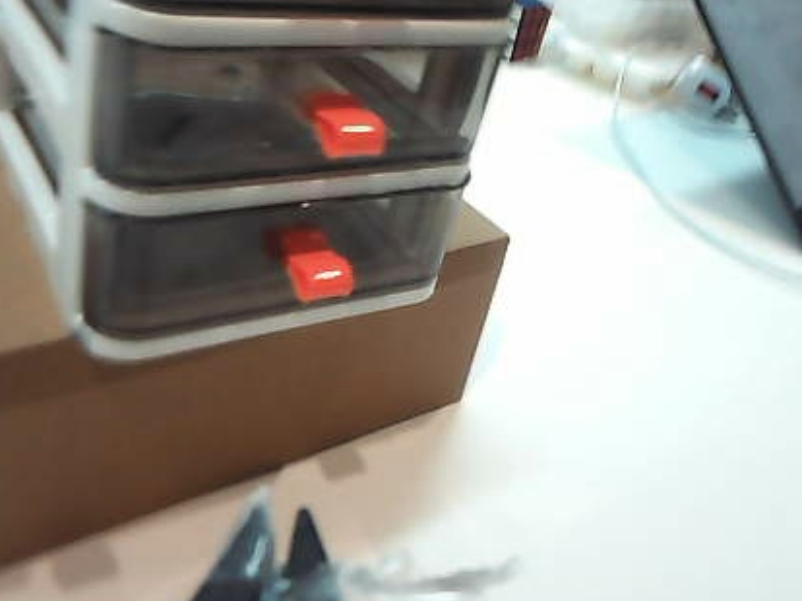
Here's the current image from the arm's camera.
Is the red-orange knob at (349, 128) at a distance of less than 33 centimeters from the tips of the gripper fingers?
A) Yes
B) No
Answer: A
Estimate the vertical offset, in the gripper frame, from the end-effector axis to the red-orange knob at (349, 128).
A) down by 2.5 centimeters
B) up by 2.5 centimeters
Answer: A
